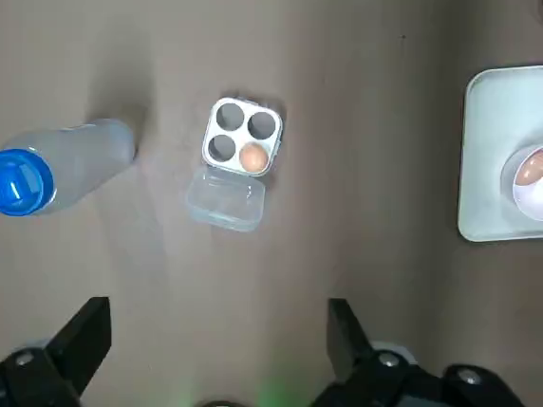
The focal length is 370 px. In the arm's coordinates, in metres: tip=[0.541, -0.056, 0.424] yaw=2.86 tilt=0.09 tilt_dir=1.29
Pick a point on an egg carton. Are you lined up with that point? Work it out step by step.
Egg carton: pixel (241, 138)
Where the gripper would land: (239, 163)
Error right in the picture ≈ 0.003 m
Error up in the picture ≈ 0.035 m
Picture right, in the arm's axes = (cos(yaw), sin(yaw)) = (cos(2.86), sin(2.86)) = (-0.961, 0.278)
Picture up, in the arm's axes = (-sin(yaw), cos(yaw)) = (-0.278, -0.961)
Move = error right * picture right + error up * picture up = 0.003 * (-0.961, 0.278) + 0.035 * (-0.278, -0.961) = (-0.013, -0.033) m
New position = tip + move = (0.541, -0.056) + (-0.013, -0.033) = (0.528, -0.089) m
Distance to move = sqrt((-0.013)^2 + (-0.033)^2) = 0.035 m
Lined up (within 0.02 m)? 0.035 >= 0.02, so no
